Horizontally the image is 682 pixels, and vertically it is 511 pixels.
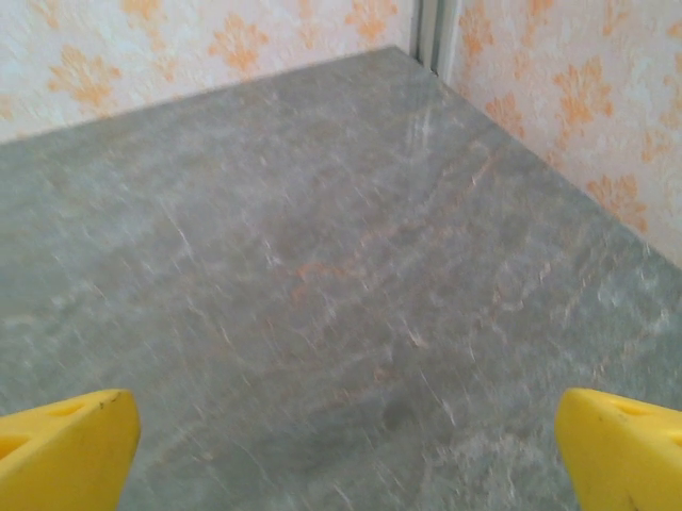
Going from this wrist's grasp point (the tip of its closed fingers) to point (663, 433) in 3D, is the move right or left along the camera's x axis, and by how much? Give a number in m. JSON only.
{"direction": "right", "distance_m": 0.053}

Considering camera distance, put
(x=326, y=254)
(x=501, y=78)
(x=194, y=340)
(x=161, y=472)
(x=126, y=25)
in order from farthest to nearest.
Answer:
(x=501, y=78) → (x=126, y=25) → (x=326, y=254) → (x=194, y=340) → (x=161, y=472)

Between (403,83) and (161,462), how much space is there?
0.373m

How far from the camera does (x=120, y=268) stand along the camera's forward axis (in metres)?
0.269

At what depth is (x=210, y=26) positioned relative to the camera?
0.382 m

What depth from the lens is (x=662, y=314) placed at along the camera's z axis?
0.760ft

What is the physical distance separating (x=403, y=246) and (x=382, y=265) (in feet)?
0.070

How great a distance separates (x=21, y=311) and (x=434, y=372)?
24.6 centimetres

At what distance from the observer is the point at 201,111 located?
39.1cm

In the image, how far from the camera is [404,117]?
0.372 metres

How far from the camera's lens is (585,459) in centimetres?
8.3

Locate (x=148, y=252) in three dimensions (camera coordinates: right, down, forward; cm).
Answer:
(-13.2, 0.1, 27.7)

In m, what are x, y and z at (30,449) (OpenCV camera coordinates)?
(-0.050, 0.031, 0.065)

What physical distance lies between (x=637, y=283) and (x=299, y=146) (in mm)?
260

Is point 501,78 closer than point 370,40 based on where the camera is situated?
Yes

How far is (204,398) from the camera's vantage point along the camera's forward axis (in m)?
0.211

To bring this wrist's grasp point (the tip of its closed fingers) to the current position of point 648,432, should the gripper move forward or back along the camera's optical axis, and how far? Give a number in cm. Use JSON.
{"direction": "back", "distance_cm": 2.4}

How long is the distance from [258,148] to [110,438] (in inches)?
11.59

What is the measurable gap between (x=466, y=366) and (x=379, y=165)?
17.4 centimetres

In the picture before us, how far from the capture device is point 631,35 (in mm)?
277

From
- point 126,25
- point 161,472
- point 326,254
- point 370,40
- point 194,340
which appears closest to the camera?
point 161,472

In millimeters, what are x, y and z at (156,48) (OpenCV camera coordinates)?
(-173, -186, 376)

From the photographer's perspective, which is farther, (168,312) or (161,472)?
(168,312)

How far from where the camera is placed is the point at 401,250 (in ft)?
0.886

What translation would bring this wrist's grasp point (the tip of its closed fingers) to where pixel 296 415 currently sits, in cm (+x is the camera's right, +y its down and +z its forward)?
(-2.4, 4.5, 11.0)

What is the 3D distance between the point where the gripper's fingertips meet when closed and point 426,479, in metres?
0.116
